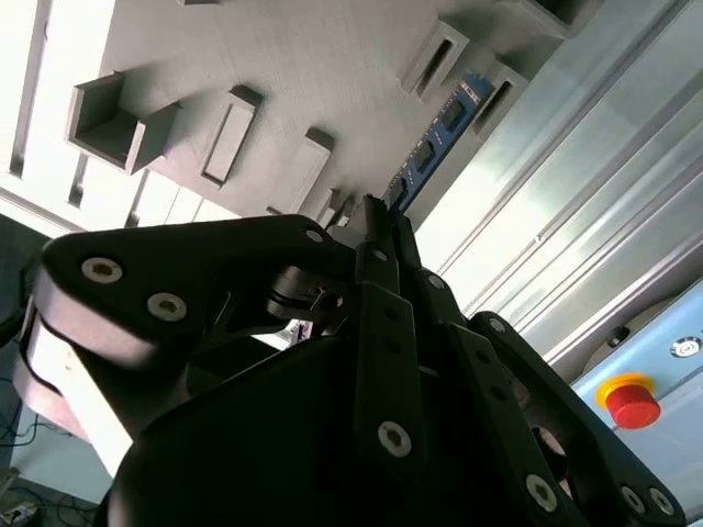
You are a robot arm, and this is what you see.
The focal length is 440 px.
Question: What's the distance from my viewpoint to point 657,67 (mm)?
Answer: Close to 225 mm.

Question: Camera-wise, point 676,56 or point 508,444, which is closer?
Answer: Should be point 508,444.

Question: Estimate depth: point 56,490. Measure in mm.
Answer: 2053 mm from the camera.

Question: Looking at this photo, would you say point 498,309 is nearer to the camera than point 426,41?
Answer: No.

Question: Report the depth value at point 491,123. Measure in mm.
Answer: 218 mm or so.

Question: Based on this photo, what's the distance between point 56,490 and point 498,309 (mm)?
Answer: That's roughly 2536 mm.

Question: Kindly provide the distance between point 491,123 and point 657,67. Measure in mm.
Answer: I'd say 96 mm.

